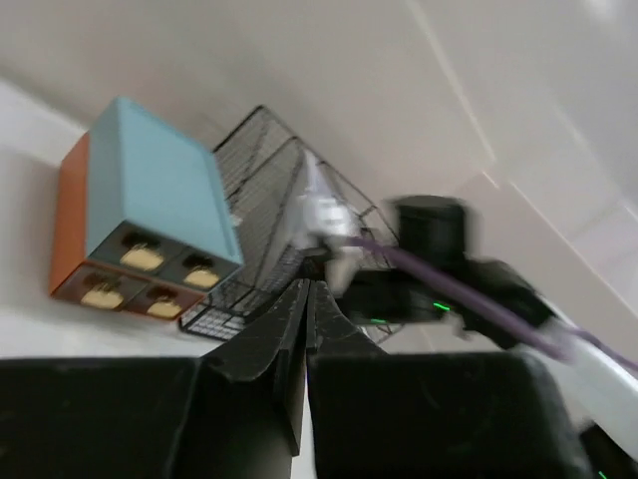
Please say if the teal box at [158, 215] is on the left or right of the tool. left
From the tips of the fingers, how far forward along the approach axis is the teal box at [158, 215], in cm? No need to be exact. Leave out the unit. 21
